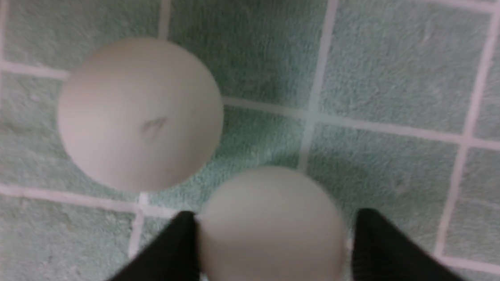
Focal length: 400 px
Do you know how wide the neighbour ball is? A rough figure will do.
39 mm
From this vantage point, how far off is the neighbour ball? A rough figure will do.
88 mm
